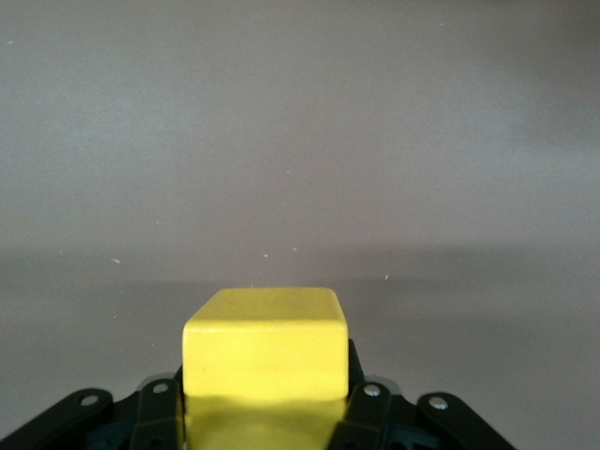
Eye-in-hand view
> Where in the image do you see the tape, and how far from the camera (in centimeters)? (Use "missing" if it's out of view.)
missing
> Give me the depth of the block. (Use "missing" if it's out of view.)
10.5 cm
> distance pixel 243,70 and pixel 177,308
17.7 cm
